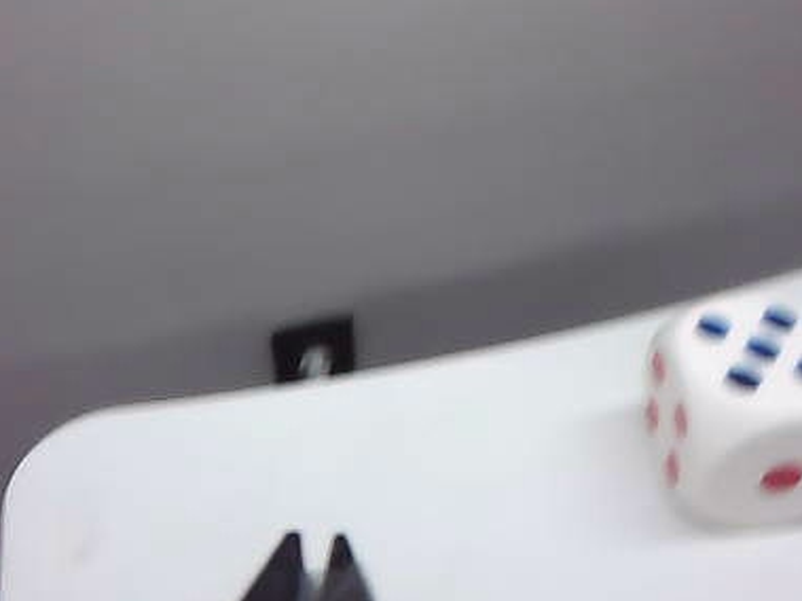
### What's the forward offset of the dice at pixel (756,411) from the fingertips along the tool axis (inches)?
10.5 inches

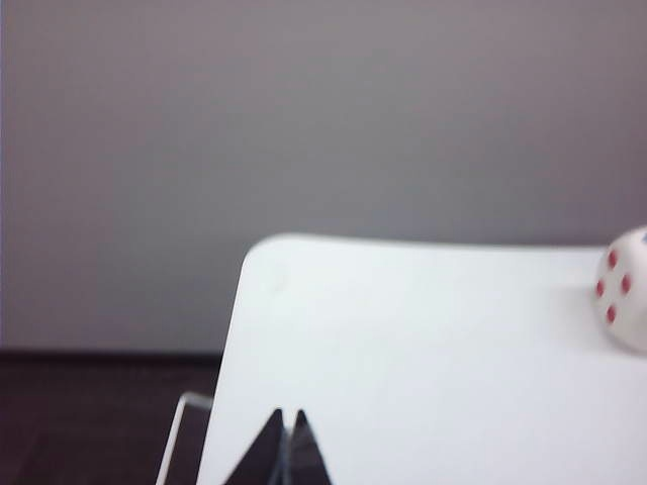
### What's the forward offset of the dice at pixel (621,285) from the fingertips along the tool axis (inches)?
9.9 inches

